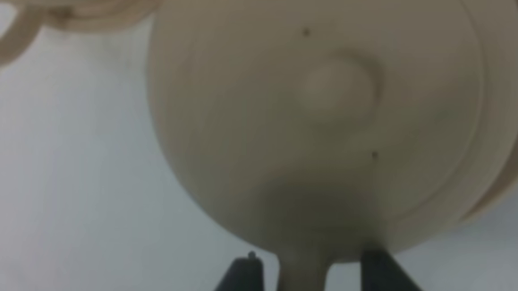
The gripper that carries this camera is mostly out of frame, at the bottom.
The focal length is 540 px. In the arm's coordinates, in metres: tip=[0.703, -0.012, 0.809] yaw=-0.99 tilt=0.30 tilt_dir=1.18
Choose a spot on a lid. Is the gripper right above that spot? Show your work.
Lid: at (338, 66)
Where the gripper would land: (306, 282)
Offset right in the image ≈ 0.006 m
Offset up in the image ≈ 0.047 m
Image right, in the arm's axes = (cos(yaw), sin(yaw)) = (cos(-0.99), sin(-0.99)) = (0.549, -0.836)
Image up, in the arm's axes = (-sin(yaw), cos(yaw)) = (0.836, 0.549)
Move = offset right × image right + offset up × image up = 0.006 × (0.549, -0.836) + 0.047 × (0.836, 0.549) = (0.043, 0.021) m
New position = tip + move = (0.703, -0.012) + (0.043, 0.021) = (0.746, 0.009) m
Distance to move = √(0.043² + 0.021²) = 0.048 m
Lined up (within 0.02 m)? 0.048 ≥ 0.02, so no
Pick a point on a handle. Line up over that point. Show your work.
Handle: at (21, 33)
Where the gripper would land: (306, 282)
Offset right in the image ≈ -0.089 m
Offset up in the image ≈ 0.057 m
Image right, in the arm's axes = (cos(yaw), sin(yaw)) = (cos(-0.99), sin(-0.99)) = (0.549, -0.836)
Image up, in the arm's axes = (-sin(yaw), cos(yaw)) = (0.836, 0.549)
Move = offset right × image right + offset up × image up = -0.089 × (0.549, -0.836) + 0.057 × (0.836, 0.549) = (-0.001, 0.106) m
New position = tip + move = (0.703, -0.012) + (-0.001, 0.106) = (0.702, 0.094) m
Distance to move = √((-0.001)² + 0.106²) = 0.106 m
Lined up before moving (within 0.02 m)? 0.106 ≥ 0.02, so no
